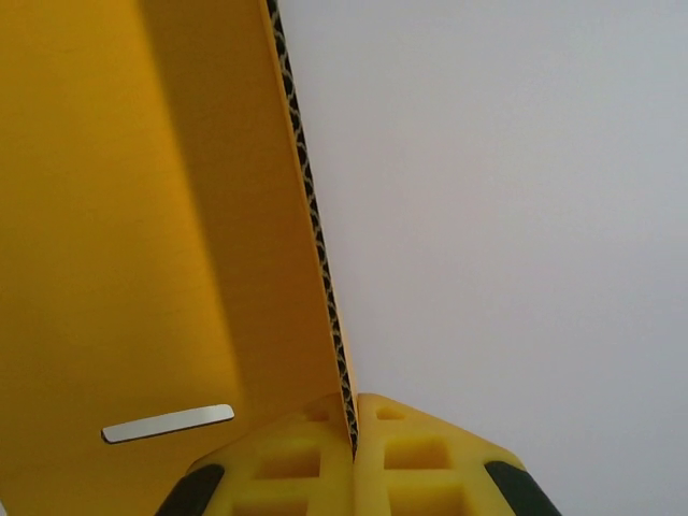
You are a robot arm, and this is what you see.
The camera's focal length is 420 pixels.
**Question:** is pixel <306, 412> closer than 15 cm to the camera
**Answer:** Yes

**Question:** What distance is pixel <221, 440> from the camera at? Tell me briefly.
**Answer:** About 13.5 cm.

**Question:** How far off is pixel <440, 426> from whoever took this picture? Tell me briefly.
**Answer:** 7.5 cm from the camera.

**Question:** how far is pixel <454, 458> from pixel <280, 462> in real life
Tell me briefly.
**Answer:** Roughly 2.9 cm.

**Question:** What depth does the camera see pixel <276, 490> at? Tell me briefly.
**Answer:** Estimated at 5.9 cm.

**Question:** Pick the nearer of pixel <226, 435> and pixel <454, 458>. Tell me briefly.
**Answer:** The nearer one is pixel <454, 458>.

